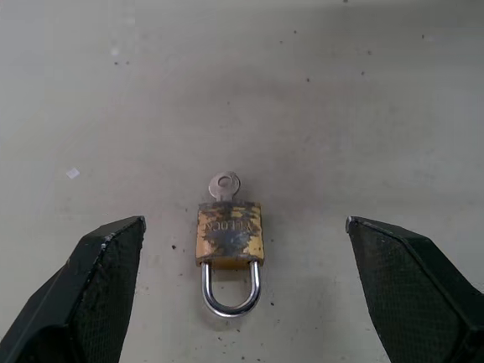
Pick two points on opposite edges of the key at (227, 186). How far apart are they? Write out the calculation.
Physical size ≈ 1.3 cm
Edge pixels: (208, 186), (239, 186)
Apparent size = 239 − 208 = 31 px
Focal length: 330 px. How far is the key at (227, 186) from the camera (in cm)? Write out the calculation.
Depth = focal length × physical size ÷ apparent size = 330 × 1.3 ÷ 31 = 13.8 cm
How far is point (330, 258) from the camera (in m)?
0.118
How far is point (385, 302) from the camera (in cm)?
8.0
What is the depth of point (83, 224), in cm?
12.8
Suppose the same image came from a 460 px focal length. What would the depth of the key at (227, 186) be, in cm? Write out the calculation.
Depth = focal length × physical size ÷ apparent size = 460 × 1.3 ÷ 31 = 19.3 cm
